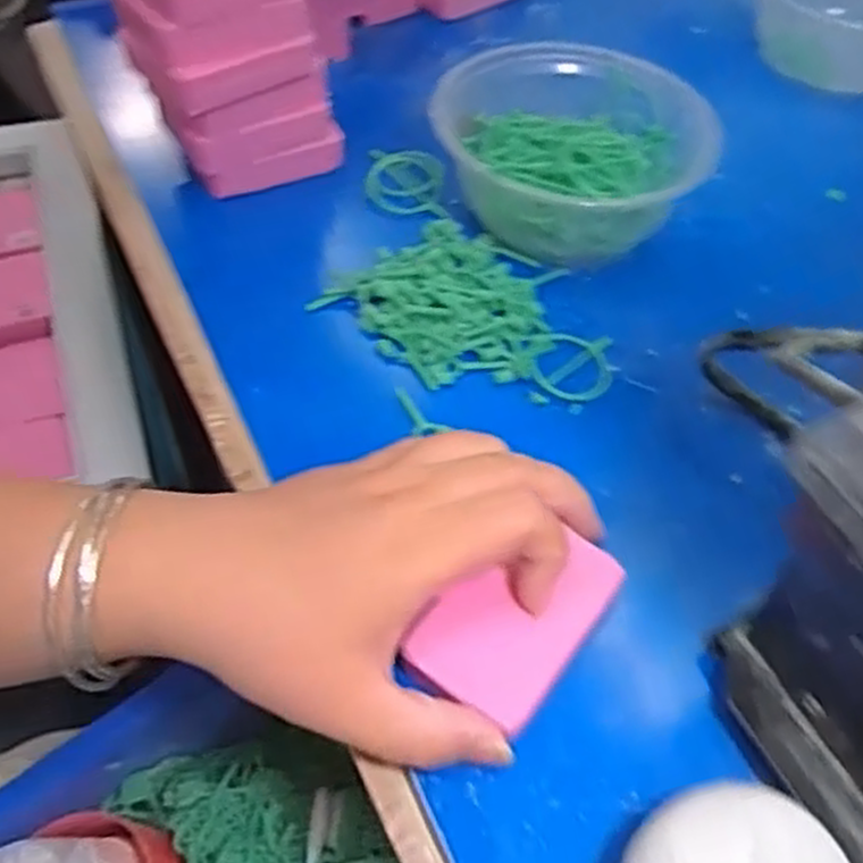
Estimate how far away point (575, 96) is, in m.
0.42
